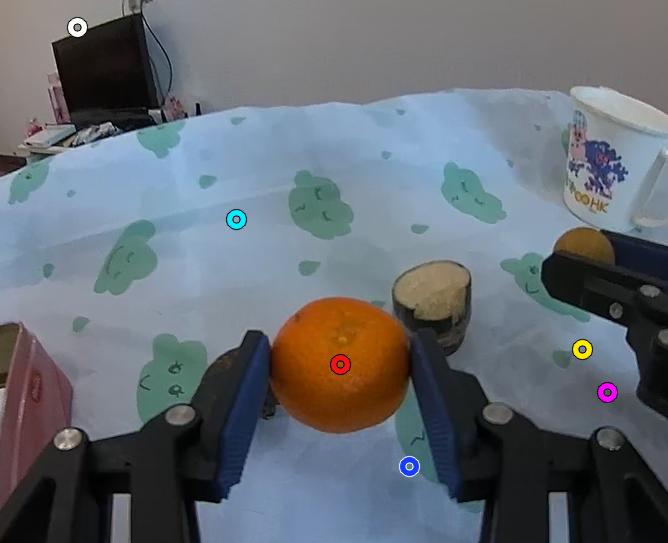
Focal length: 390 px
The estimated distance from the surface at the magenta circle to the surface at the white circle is 242 centimetres.
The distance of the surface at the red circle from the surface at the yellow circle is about 15 centimetres.
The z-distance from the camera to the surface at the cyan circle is 28 centimetres.
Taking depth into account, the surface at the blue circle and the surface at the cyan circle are 20 centimetres apart.
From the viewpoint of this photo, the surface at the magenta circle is 15 centimetres away.
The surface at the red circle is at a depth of 11 centimetres.
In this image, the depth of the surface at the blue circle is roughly 14 centimetres.
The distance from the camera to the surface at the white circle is 146 centimetres.
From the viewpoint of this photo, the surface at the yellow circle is 18 centimetres away.
